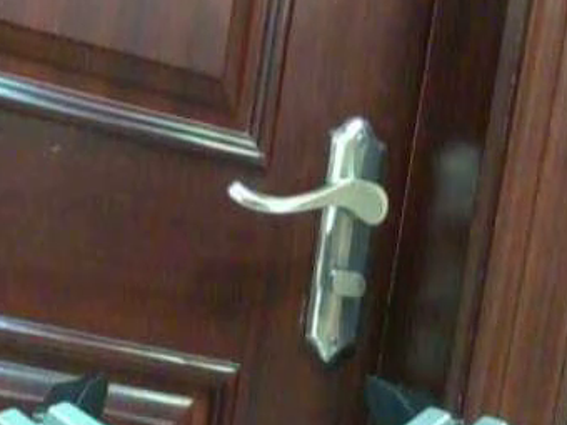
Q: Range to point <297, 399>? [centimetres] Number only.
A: 44.3
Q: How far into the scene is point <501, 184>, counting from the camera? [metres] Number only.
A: 0.360
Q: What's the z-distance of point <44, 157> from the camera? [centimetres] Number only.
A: 38.3
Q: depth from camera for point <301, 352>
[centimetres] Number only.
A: 44.0
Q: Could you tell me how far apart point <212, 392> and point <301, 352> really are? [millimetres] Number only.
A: 75
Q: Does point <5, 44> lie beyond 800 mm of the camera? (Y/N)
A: N
